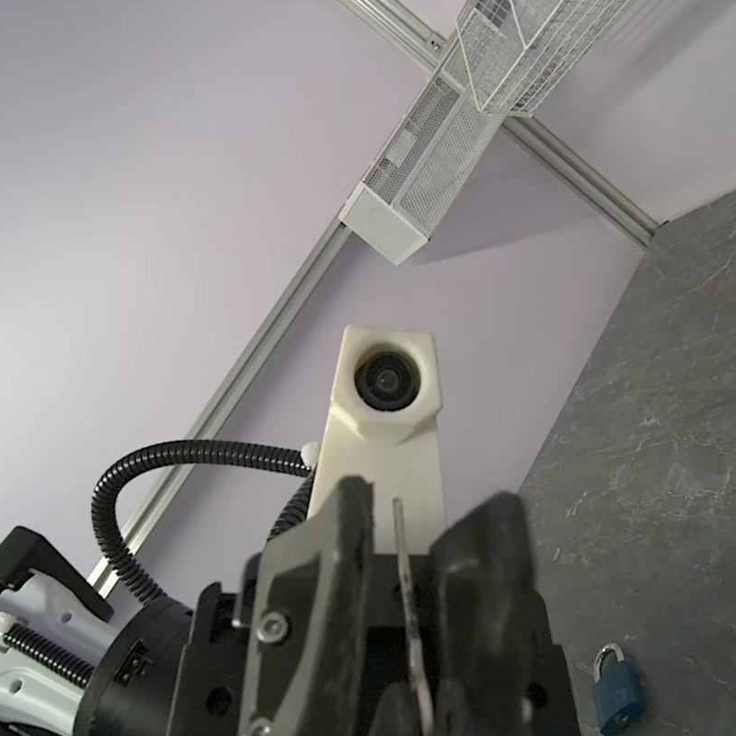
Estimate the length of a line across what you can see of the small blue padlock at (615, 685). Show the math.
Actual size: about 6.7 cm
Opposite edges: (608, 644), (624, 729)
Size in the image = sqrt((624 - 608)^2 + (729 - 644)^2) = 86 px
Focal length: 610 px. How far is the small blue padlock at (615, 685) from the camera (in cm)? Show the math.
Depth = focal length * actual size / size in the image = 610 * 6.7 / 86 = 47.5 cm
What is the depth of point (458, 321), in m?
0.879
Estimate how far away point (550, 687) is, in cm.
17.1
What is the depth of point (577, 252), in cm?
93.5
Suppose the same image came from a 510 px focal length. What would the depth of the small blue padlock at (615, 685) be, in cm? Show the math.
Depth = focal length * actual size / size in the image = 510 * 6.7 / 86 = 39.7 cm
